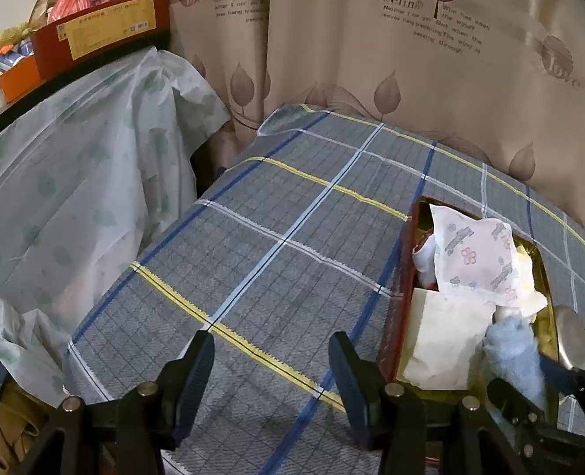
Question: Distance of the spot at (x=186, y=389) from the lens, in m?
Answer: 0.071 m

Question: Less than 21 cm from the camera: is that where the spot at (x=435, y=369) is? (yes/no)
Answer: yes

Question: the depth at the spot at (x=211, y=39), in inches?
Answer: 19.7 in

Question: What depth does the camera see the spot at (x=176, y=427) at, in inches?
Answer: 2.3 in

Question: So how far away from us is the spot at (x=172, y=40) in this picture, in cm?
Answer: 53.3 cm

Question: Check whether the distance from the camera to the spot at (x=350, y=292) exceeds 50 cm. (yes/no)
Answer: no

